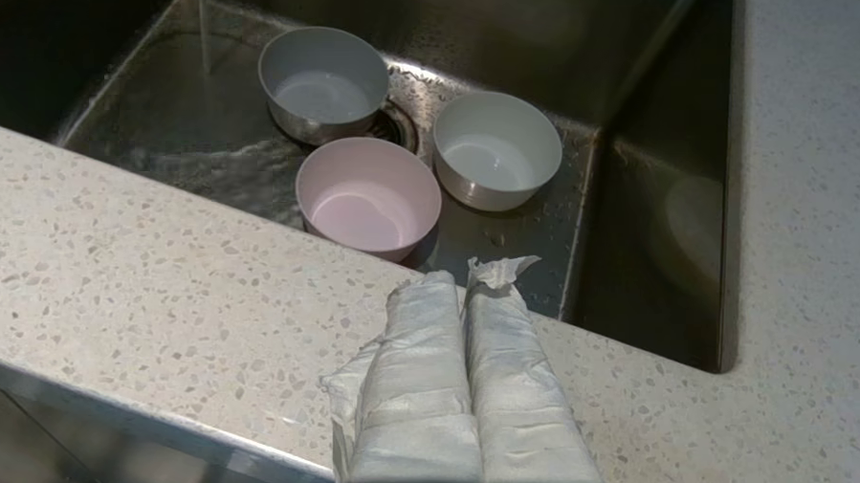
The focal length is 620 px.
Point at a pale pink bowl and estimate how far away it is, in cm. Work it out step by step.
Position in the image: (367, 185)
Edge pixels: (299, 171), (437, 217)
Apparent size = sqrt((437 - 299)^2 + (217 - 171)^2) = 145 px
Actual size: about 12.7 cm
Distance from the camera = focal length * actual size / apparent size = 620 * 12.7 / 145 = 54.3 cm
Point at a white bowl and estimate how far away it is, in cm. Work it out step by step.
Position in the image: (495, 134)
Edge pixels: (447, 105), (534, 191)
Apparent size = sqrt((534 - 447)^2 + (191 - 105)^2) = 122 px
Actual size: about 12.0 cm
Distance from the camera = focal length * actual size / apparent size = 620 * 12.0 / 122 = 61.0 cm
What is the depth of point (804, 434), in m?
0.262
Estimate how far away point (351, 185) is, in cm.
55.6
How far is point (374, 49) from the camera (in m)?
0.590
